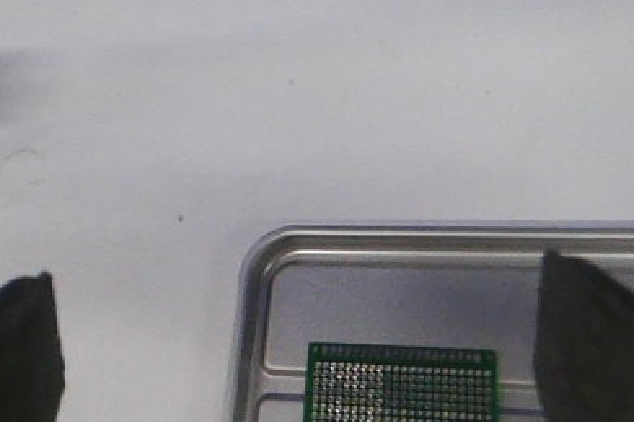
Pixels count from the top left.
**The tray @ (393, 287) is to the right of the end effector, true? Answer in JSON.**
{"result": true}

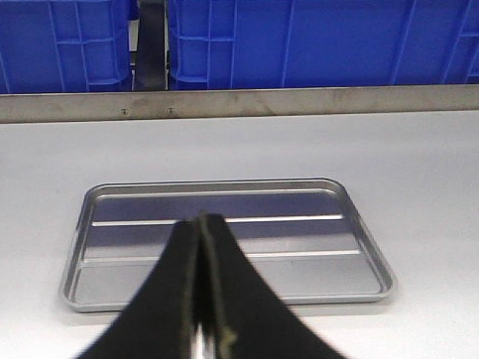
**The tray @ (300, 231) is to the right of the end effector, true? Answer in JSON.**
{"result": true}

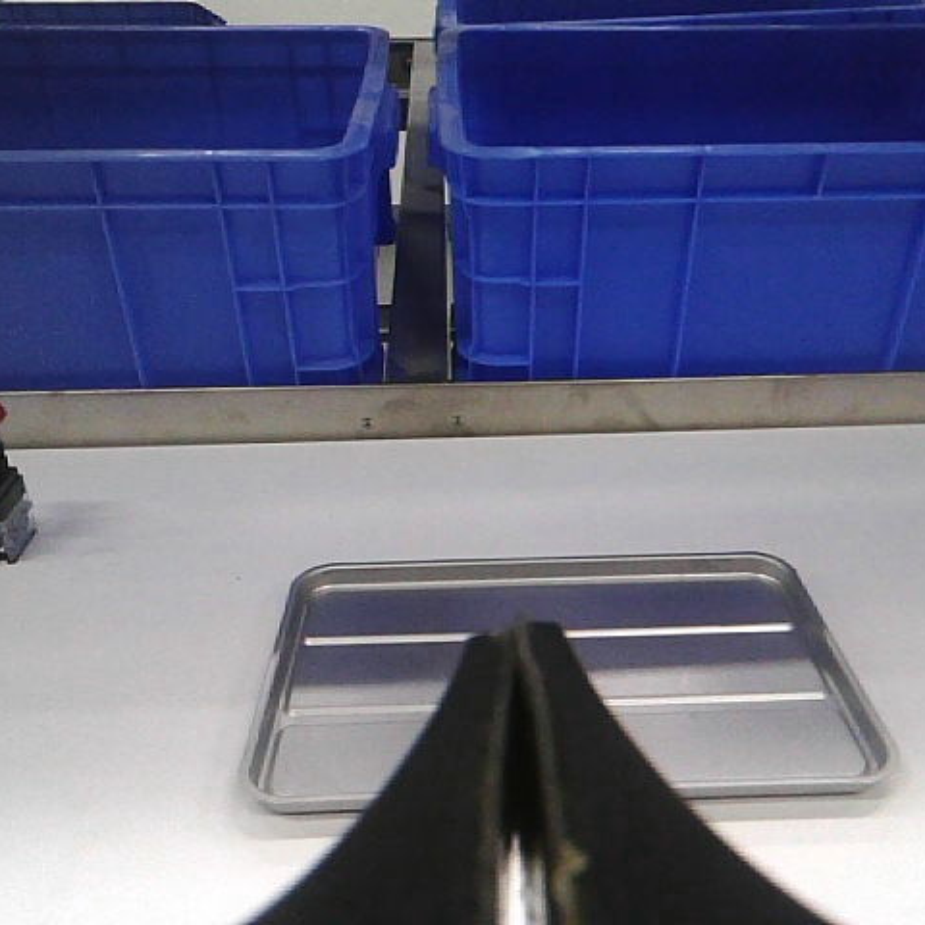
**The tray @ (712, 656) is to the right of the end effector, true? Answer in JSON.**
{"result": true}

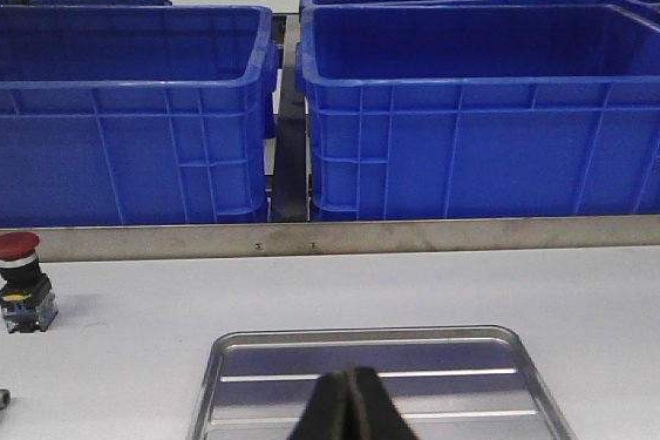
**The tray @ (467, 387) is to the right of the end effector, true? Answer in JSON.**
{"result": true}

